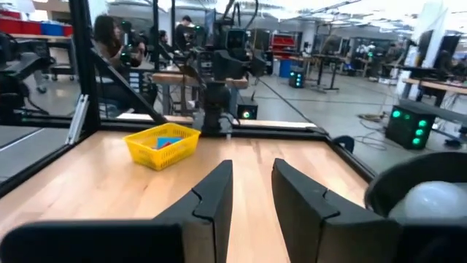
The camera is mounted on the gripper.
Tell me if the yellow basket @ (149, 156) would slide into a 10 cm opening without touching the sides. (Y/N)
N
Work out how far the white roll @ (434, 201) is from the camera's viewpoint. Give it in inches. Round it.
roughly 9 in
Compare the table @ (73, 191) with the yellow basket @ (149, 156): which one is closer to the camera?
the table
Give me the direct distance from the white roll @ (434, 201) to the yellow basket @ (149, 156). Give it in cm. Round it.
roughly 46 cm
